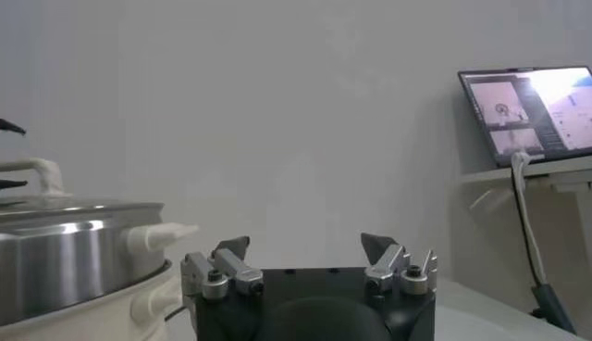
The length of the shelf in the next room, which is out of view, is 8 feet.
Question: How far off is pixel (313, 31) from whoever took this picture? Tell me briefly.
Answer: Close to 69.0 cm.

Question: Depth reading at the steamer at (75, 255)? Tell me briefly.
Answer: About 23.6 cm from the camera.

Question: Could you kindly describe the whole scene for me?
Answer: A black and silver gripper is at the bottom of the view, facing a plain, pale wall. On the left is a rounded metal and cream-coloured pot-like appliance with pale handles. On the right, a lit screen rests on a raised white surface with cables hanging beside it.

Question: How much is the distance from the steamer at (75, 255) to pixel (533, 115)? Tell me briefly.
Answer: Around 83.9 cm.

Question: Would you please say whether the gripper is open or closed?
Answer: The gripper is open, with its two fingers spread apart.

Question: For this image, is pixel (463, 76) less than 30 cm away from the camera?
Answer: no

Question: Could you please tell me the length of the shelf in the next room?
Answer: The shelf in the next room is 8 feet long.

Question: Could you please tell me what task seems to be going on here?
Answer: The gripper seems to be positioned near a kitchen appliance, but it isn't handling anything, so the exact task isn't clear.

